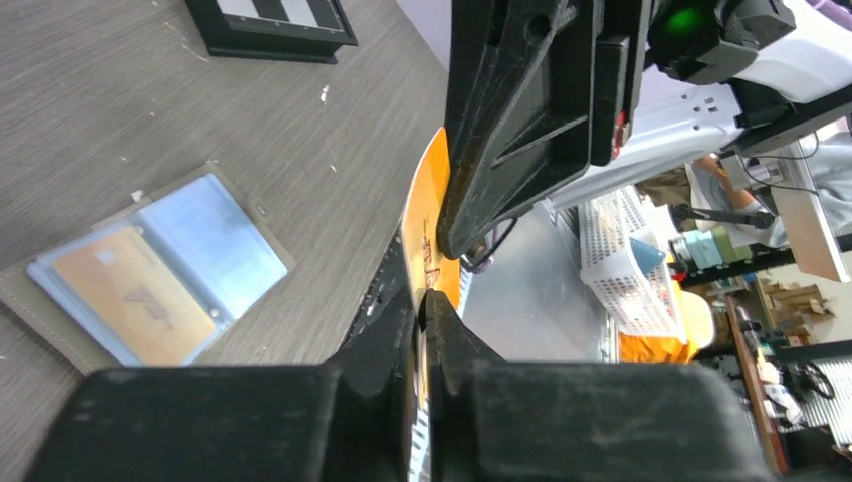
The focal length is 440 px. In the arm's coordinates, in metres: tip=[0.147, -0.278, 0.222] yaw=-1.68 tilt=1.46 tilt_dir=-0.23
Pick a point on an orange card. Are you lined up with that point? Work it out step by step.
Orange card: pixel (433, 270)
Where the gripper would land if lowered straight down: (182, 388)
Gap right in the image ≈ -0.003 m
Gap up in the image ≈ 0.005 m
Image right, in the arm's axes = (cos(yaw), sin(yaw)) = (cos(-1.68), sin(-1.68)) = (-0.109, -0.994)
Image up, in the arm's axes = (-sin(yaw), cos(yaw)) = (0.994, -0.109)
Move = gap right × image right + gap up × image up = -0.003 × (-0.109, -0.994) + 0.005 × (0.994, -0.109) = (0.005, 0.002) m
Target = tip + move = (0.147, -0.278) + (0.005, 0.002) = (0.152, -0.276) m
Distance to move = √(0.005² + 0.002²) = 0.005 m
Lined up (within 0.02 m)? 0.005 < 0.02, so yes
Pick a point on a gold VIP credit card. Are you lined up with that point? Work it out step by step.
Gold VIP credit card: pixel (117, 273)
Where the gripper would land if lowered straight down: (182, 388)
Gap right in the image ≈ -0.060 m
Gap up in the image ≈ 0.052 m
Image right, in the arm's axes = (cos(yaw), sin(yaw)) = (cos(-1.68), sin(-1.68)) = (-0.109, -0.994)
Image up, in the arm's axes = (-sin(yaw), cos(yaw)) = (0.994, -0.109)
Move = gap right × image right + gap up × image up = -0.060 × (-0.109, -0.994) + 0.052 × (0.994, -0.109) = (0.058, 0.054) m
Target = tip + move = (0.147, -0.278) + (0.058, 0.054) = (0.205, -0.224) m
Distance to move = √(0.058² + 0.054²) = 0.079 m
Lined up (within 0.02 m)? 0.079 ≥ 0.02, so no
